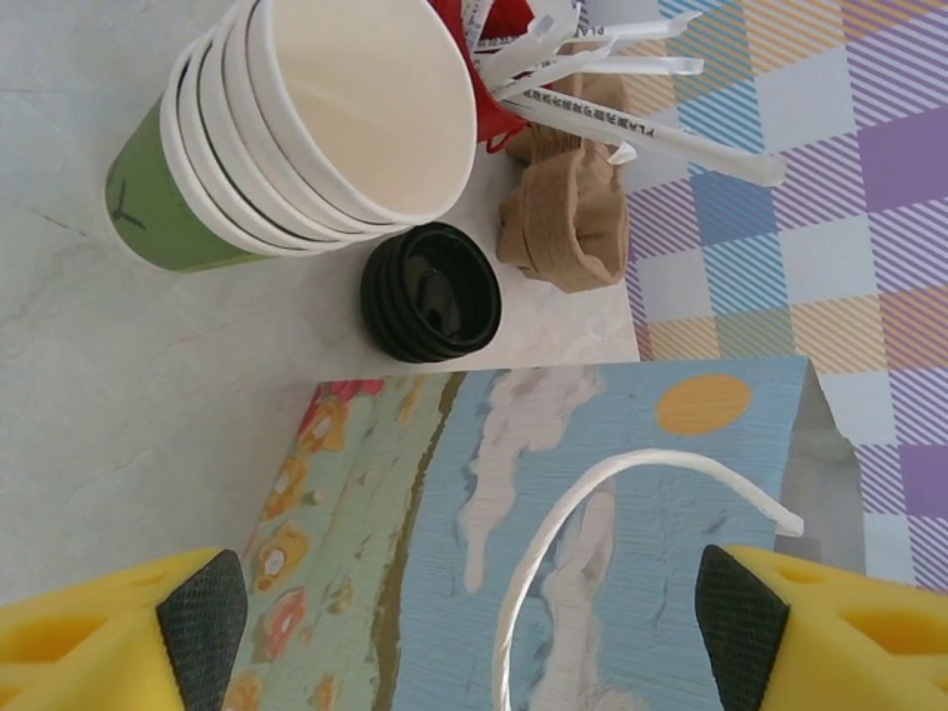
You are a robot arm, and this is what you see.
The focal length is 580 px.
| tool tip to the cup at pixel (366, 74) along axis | 163 mm |
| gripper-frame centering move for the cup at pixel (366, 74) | 36 mm to the left, 72 mm up |
